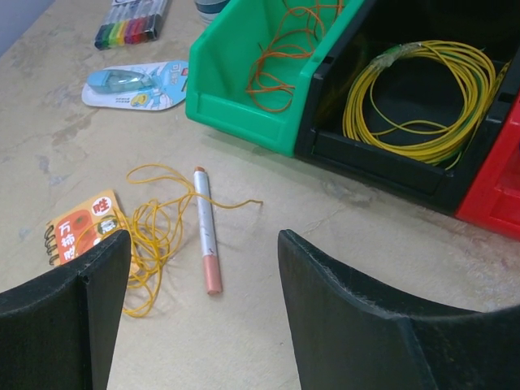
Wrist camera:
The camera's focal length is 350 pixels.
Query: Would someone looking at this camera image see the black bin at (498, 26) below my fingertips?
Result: Nope
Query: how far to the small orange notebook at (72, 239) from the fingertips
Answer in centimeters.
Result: ~23.9 centimeters
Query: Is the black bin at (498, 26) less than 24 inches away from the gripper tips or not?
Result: Yep
